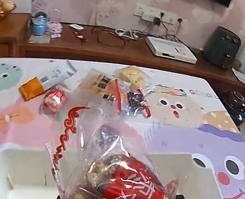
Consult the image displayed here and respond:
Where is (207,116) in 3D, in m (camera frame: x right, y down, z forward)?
(0.230, 0.039, 0.579)

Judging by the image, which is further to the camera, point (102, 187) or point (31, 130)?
point (31, 130)

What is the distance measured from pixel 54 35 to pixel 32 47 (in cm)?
17.9

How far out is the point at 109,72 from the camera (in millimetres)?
612

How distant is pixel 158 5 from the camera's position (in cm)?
158.6

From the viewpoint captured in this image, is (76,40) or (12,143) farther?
(76,40)

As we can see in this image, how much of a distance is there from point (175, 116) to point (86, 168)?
466mm

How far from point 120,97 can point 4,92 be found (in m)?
0.26

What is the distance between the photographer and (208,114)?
1.926ft

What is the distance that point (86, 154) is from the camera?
0.10 m

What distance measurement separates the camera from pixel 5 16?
4.094 feet

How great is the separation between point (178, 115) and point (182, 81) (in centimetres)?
18.0

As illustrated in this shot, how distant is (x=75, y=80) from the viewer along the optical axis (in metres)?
0.55

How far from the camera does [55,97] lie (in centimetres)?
44.0

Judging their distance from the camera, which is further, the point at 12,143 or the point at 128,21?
the point at 128,21

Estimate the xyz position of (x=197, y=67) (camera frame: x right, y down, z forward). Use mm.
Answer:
(534, -246, 1555)

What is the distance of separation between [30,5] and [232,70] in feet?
5.35

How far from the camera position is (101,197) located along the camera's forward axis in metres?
0.09

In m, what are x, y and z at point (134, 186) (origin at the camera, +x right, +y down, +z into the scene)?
(0.005, 0.038, 0.092)

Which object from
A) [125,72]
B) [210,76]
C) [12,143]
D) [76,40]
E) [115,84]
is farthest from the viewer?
[210,76]

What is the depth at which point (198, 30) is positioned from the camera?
174.7cm

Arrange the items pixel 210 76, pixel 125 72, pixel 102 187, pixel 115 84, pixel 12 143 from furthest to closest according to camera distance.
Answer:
pixel 210 76, pixel 125 72, pixel 115 84, pixel 12 143, pixel 102 187

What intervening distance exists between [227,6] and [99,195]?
187.3 centimetres
